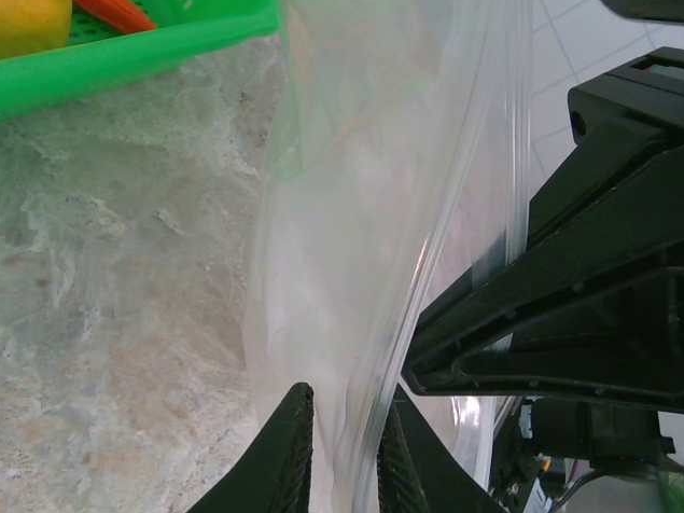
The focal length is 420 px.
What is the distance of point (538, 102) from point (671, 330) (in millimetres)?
625

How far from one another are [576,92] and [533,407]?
17.09 inches

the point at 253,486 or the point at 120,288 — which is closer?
the point at 253,486

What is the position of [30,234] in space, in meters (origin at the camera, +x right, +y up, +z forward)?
(-0.165, 0.012, 0.221)

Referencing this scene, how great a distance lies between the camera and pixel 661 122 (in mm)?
91

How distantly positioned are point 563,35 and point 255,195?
20.22 inches

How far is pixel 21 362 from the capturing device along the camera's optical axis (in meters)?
0.205

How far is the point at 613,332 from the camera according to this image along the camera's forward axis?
112 millimetres

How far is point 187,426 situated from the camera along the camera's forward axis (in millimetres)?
248

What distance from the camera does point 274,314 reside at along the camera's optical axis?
0.994 ft

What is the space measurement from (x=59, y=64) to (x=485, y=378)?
18.5 centimetres

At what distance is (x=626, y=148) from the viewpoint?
9.2 centimetres

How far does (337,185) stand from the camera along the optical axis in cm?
32.8

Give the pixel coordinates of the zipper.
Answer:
[516, 158]

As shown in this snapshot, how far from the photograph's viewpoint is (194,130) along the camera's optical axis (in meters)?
0.300

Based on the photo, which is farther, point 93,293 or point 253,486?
point 93,293

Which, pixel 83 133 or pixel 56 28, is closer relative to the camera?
pixel 56 28

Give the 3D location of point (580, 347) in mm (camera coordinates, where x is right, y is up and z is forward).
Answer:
(63, -24, 111)
